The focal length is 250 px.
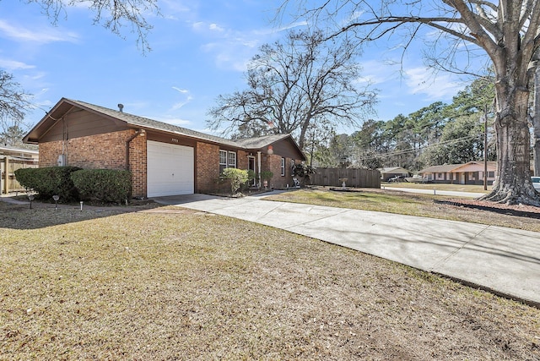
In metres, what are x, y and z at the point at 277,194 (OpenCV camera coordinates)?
(0.36, 0.71, 12.34)

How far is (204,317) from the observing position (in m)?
2.09

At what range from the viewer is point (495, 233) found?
4.81 meters

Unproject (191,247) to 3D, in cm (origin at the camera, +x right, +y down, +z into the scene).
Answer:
(-123, 104, 385)

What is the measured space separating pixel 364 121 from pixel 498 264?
2308cm

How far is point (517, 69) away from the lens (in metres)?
8.57

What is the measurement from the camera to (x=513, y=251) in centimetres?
383

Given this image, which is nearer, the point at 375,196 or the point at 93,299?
the point at 93,299

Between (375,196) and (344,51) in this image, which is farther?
(375,196)

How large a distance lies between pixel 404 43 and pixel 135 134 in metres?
9.91

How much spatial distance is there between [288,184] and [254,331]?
17964 mm

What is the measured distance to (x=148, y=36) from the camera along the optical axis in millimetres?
5355

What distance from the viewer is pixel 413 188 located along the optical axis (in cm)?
2684

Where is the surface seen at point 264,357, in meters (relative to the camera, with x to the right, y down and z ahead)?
(-0.04, 1.20, 1.68)

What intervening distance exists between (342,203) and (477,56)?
828 centimetres

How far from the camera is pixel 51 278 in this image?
8.70ft

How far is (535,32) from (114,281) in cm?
1336

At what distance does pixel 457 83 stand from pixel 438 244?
1173 cm

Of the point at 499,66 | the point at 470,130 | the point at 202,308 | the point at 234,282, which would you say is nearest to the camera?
the point at 202,308

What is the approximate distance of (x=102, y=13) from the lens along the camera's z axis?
5055 millimetres

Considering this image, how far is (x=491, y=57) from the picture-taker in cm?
887

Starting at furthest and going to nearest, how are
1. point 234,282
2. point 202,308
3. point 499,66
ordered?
point 499,66 > point 234,282 > point 202,308

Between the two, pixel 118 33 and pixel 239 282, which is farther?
pixel 118 33
